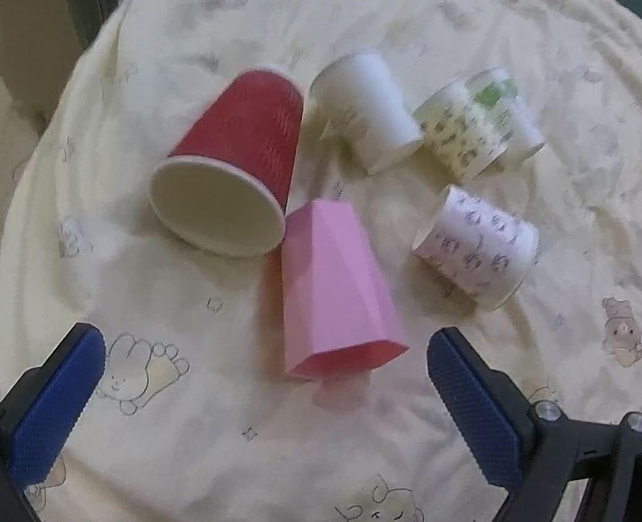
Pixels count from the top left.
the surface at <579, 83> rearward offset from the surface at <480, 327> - 16.4 cm
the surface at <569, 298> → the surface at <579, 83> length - 35.8 cm
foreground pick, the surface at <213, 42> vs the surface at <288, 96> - The surface at <288, 96>
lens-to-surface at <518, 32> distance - 45.3 cm
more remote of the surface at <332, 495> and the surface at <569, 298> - The surface at <569, 298>
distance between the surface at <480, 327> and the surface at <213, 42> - 32.5 cm
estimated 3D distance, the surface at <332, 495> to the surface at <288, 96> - 25.6 cm
